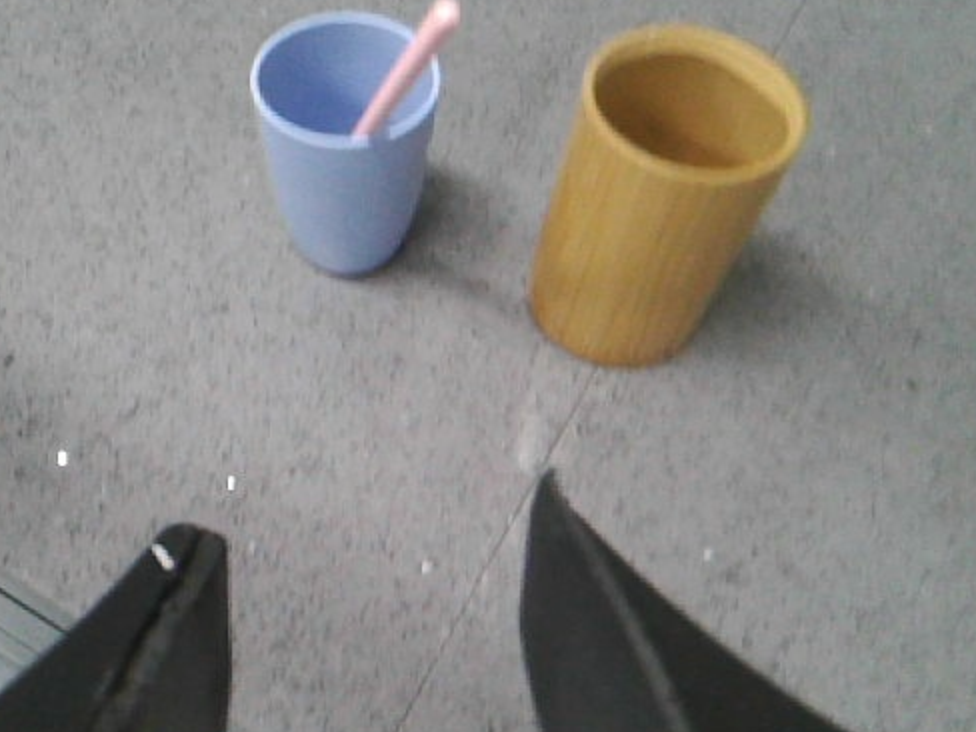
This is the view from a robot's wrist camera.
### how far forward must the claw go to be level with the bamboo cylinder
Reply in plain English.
The bamboo cylinder lies ahead of the gripper tips, along the gripper axis, by 32.1 centimetres.

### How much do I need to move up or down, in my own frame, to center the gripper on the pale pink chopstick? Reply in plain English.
The up/down move of the end effector in its own frame that lines it up with the pale pink chopstick is 5.1 centimetres up.

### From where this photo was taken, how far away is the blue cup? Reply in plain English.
The distance between the lens and the blue cup is 40.7 centimetres.

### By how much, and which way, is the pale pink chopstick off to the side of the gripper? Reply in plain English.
The lateral move that lines the hand up with the pale pink chopstick is 2.1 centimetres right.

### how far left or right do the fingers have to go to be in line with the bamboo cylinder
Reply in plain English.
The side-to-side move that centers the gripper on the bamboo cylinder is 13.6 centimetres right.

